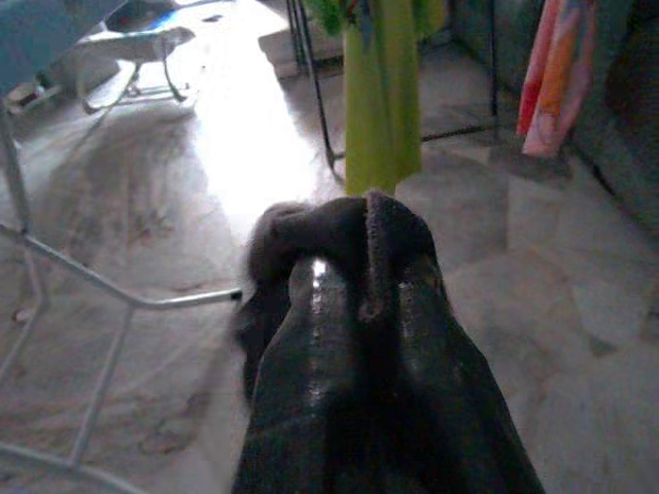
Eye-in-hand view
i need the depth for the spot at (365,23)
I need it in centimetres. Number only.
64.6
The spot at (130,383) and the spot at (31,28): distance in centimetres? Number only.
74.8
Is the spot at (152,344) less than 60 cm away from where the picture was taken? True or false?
false
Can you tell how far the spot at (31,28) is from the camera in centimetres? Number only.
31.2
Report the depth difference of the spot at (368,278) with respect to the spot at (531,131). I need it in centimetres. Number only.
-70.2
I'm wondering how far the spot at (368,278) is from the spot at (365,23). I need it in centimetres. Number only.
67.2
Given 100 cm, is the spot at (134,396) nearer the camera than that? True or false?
true
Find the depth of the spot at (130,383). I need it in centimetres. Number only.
87.4
